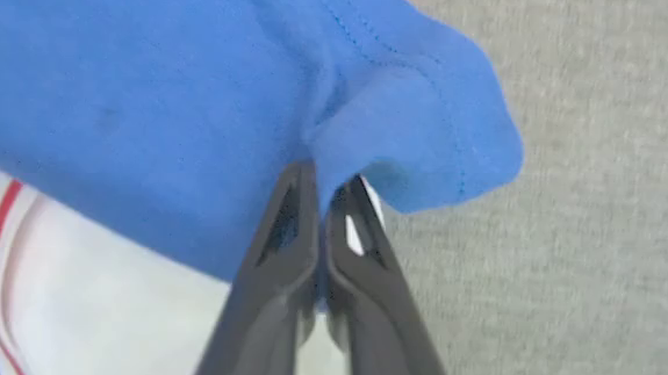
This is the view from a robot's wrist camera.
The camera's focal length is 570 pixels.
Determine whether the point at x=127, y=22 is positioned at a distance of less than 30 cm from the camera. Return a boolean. true
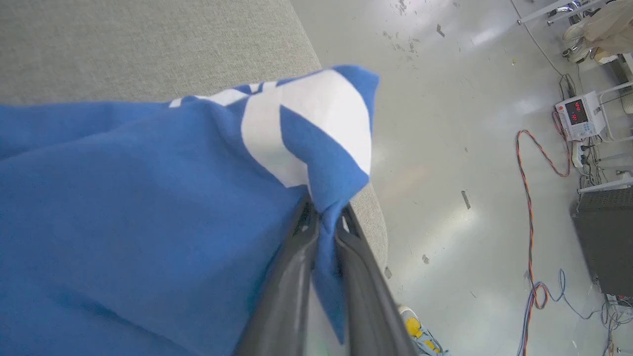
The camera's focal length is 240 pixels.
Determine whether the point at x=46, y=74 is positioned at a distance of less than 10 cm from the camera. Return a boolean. false
